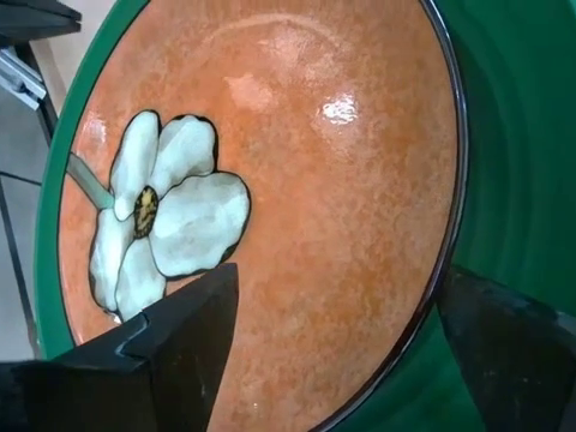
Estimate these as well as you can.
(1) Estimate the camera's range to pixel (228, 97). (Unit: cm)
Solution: Around 18.8 centimetres
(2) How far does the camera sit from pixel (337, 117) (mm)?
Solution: Around 154 millimetres
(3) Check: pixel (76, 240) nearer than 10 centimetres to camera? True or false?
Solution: False
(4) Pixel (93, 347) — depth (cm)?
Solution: Around 6.4 centimetres
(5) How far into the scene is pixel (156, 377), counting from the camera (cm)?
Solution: Around 6.2 centimetres
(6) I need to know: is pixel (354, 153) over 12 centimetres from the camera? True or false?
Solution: True
